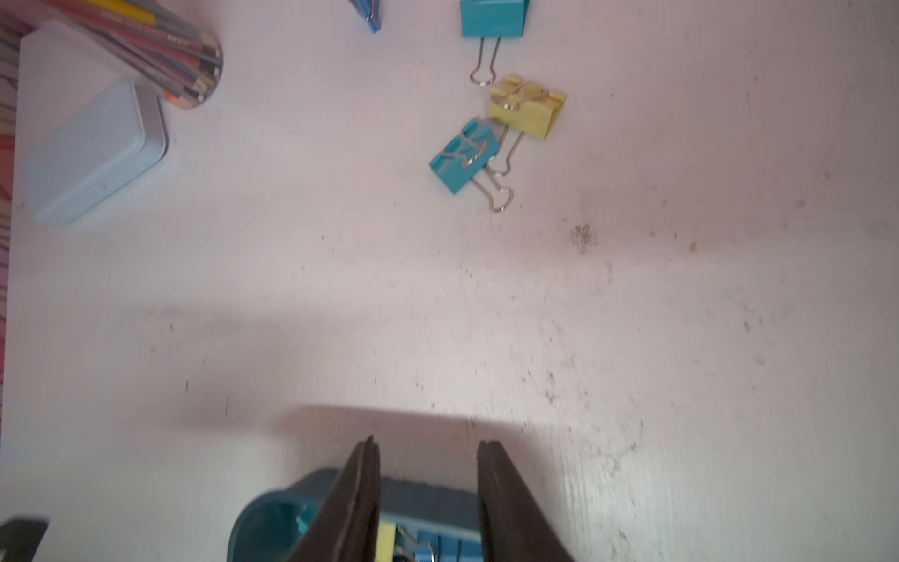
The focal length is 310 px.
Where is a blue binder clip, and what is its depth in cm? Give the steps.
Position in the image: (469, 151)
Endpoints: (451, 140), (511, 198)
Size in pixels = √((511 - 451)² + (198 - 140)²) = 83 px
Actual size ≈ 6.6 cm
Distance = focal length × actual size / size in pixels = 310 × 6.6 / 83 = 24.7 cm
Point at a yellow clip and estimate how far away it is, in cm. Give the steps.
Position in the image: (526, 106)
Endpoints: (490, 92), (556, 117)
Size in pixels = √((556 - 490)² + (117 - 92)²) = 71 px
Actual size ≈ 5.3 cm
Distance = focal length × actual size / size in pixels = 310 × 5.3 / 71 = 23.1 cm
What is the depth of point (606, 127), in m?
0.24
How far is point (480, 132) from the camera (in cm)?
25.5
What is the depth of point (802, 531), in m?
0.19
